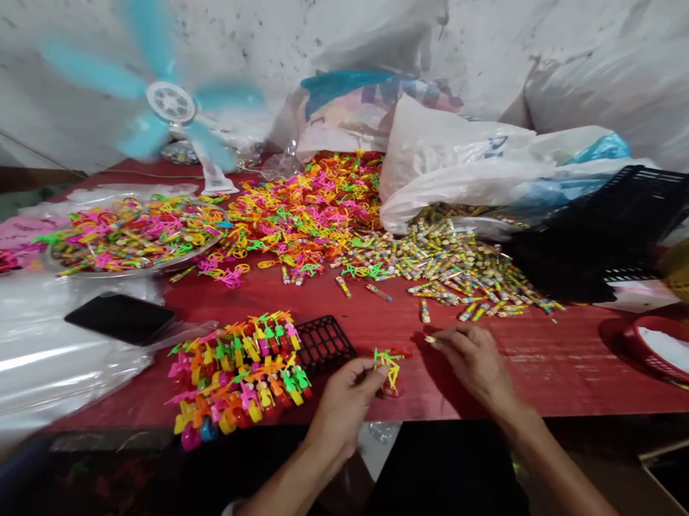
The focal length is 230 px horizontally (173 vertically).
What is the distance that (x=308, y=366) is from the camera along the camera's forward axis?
0.35 meters

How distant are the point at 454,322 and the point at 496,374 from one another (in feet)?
0.47

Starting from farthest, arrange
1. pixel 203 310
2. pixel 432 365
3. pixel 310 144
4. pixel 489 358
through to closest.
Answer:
pixel 310 144 > pixel 203 310 > pixel 432 365 > pixel 489 358

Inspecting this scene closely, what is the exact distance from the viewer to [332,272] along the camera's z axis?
50.1 cm

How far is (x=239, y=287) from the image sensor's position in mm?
455

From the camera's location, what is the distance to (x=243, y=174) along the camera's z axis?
0.81 meters

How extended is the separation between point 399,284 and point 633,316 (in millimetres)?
494

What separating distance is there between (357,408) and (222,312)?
301mm

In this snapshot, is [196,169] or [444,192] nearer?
[444,192]

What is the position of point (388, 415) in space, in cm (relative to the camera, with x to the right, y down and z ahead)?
(6.2, 29.3, 31.8)

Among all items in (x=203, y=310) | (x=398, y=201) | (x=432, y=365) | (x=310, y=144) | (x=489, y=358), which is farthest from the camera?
(x=310, y=144)

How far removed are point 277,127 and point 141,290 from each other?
943mm

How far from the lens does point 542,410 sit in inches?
13.19

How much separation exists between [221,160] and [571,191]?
2.912 ft

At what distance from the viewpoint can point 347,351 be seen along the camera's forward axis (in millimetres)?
373

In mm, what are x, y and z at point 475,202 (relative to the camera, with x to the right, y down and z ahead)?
(253, -143, 448)

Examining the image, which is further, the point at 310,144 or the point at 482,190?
the point at 310,144

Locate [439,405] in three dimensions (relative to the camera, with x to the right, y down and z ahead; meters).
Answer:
(0.136, 0.280, 0.326)

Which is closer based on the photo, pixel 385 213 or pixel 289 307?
pixel 289 307

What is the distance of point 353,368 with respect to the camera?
296mm

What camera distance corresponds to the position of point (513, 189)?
42.5 centimetres

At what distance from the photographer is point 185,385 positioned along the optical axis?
10.66 inches

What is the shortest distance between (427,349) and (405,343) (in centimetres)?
3.7
